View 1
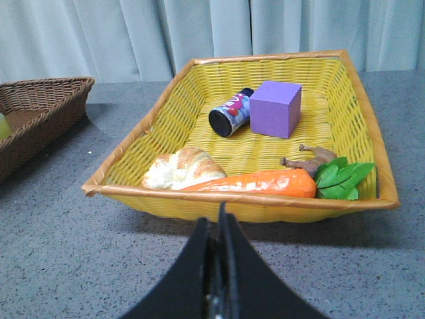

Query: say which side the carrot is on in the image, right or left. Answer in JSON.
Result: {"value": "right"}
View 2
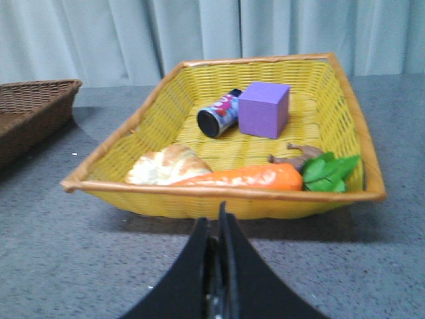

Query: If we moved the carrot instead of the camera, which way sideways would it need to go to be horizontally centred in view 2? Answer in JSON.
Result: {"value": "left"}
